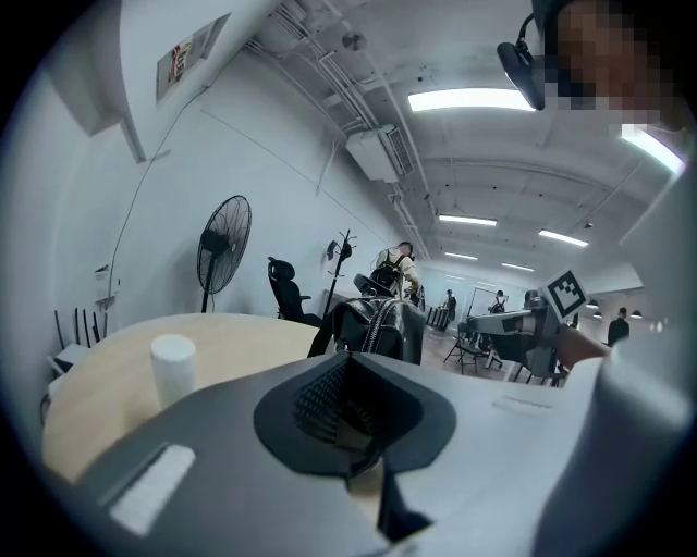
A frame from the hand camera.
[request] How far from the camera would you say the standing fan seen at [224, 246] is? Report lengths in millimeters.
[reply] 1074 millimeters
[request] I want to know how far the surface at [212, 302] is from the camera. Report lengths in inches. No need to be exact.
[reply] 52 inches
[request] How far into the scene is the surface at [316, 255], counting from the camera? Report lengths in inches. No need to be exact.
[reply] 90 inches
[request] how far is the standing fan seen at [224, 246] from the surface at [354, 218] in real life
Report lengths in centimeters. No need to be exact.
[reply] 215 centimeters
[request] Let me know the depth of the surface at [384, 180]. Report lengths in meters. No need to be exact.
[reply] 2.56 meters
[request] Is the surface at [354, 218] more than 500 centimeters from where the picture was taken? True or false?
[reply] false
